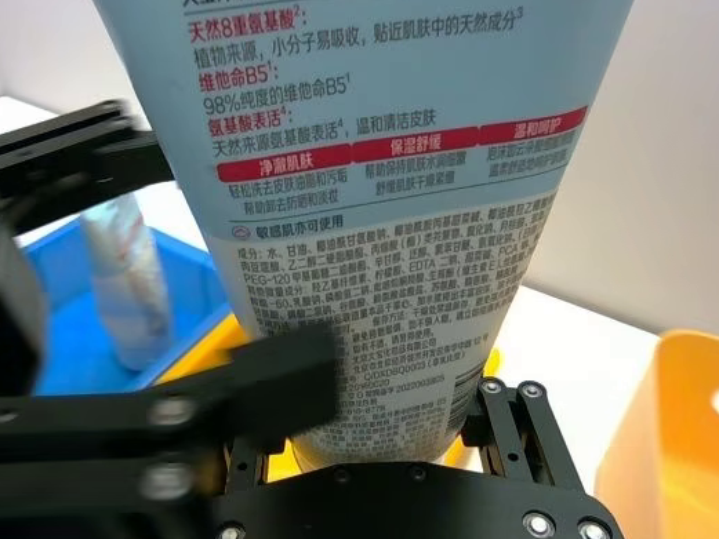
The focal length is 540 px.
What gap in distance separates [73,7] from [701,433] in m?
0.713

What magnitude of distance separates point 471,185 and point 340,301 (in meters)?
0.029

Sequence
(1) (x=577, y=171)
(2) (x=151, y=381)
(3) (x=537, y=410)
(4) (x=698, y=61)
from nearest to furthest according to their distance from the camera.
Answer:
(3) (x=537, y=410) < (2) (x=151, y=381) < (4) (x=698, y=61) < (1) (x=577, y=171)

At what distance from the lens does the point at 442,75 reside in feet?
0.222

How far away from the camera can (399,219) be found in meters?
0.082

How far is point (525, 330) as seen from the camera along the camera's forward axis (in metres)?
0.491

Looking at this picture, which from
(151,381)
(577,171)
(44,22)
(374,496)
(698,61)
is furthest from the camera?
(44,22)

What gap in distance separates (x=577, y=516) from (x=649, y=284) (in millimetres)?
441

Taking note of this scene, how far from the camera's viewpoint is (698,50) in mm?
378

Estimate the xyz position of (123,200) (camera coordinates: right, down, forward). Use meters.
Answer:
(-0.136, -0.040, 0.309)

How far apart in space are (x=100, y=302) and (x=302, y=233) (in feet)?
1.041

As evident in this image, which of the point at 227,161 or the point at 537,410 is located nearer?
the point at 227,161

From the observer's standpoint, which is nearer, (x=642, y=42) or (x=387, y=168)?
(x=387, y=168)

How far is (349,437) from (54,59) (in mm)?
700

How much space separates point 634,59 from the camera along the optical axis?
0.397 m

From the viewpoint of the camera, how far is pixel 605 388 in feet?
1.477

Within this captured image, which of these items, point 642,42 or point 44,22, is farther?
point 44,22

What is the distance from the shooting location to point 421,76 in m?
0.067

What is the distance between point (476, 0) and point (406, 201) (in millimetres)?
28

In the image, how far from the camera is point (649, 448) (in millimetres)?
285

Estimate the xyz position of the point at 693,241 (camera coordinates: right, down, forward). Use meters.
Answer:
(0.278, -0.023, 0.454)

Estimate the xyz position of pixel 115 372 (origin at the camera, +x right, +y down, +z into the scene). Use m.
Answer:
(-0.185, 0.078, 0.404)

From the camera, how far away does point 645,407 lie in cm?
31.3
